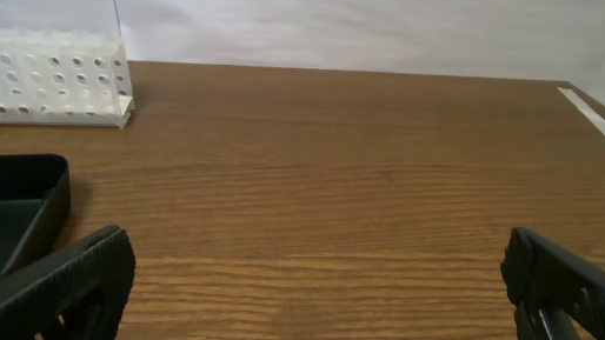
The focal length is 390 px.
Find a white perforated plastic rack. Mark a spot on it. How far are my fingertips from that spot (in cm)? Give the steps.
Where the fingertips would meet: pixel (318, 250), depth ≈ 9.9 cm
White perforated plastic rack: pixel (25, 75), depth ≈ 40.0 cm
Forward = object depth − fingertip depth = 40.0 − 9.9 = 30.1 cm
Right of the fingertips ≈ -30.6 cm
Down from the fingertips ≈ -8.9 cm
Straight-line distance = √(forward² + right² + down²) = √(30.1² + (-30.6)² + (-8.9)²) = 43.8 cm
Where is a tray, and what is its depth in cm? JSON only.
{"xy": [6, 192], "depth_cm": 32.0}
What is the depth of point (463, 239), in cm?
34.4
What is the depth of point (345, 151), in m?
0.444
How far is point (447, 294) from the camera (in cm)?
29.3
